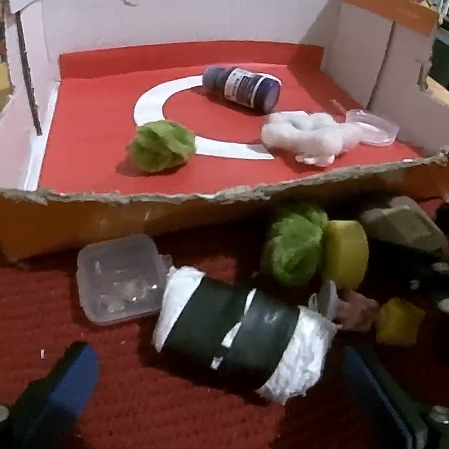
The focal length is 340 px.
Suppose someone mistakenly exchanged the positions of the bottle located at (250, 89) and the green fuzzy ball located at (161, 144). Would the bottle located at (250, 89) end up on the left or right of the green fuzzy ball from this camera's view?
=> left
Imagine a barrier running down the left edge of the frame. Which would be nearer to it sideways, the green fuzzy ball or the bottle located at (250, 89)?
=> the green fuzzy ball
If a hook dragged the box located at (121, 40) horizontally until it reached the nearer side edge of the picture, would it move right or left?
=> left
